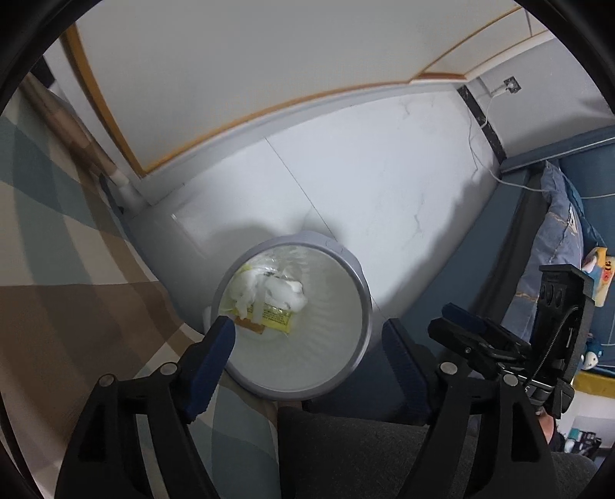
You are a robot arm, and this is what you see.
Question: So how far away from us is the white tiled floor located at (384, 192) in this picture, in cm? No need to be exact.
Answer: I'd say 62 cm.

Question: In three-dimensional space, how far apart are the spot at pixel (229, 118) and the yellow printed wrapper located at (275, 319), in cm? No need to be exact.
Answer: I get 39 cm.

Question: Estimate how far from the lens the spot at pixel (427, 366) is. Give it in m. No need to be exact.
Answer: Around 0.07 m.

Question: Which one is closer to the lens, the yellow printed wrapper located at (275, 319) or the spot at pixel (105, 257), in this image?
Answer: The nearer one is the spot at pixel (105, 257).

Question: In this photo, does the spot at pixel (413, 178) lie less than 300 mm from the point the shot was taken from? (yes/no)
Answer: no

